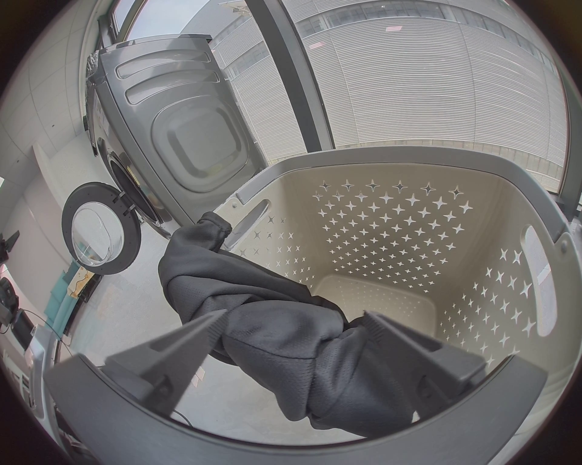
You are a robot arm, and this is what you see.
Weighing the thick cloth @ column 286, row 340 against pixel column 236, row 295 for camera distance, the nearer is the thick cloth @ column 286, row 340.
In camera coordinates, pixel column 340, row 227 has a depth of 31.6cm.
Looking at pixel column 224, row 146 and pixel column 428, row 165, the one further back is pixel column 224, row 146.
Pixel column 233, row 201 lies at roughly 22.4cm from the camera.
The depth of pixel column 358, row 163 is 20.7cm.
Judging by eye, pixel column 401, row 207 is 21.1cm from the camera.
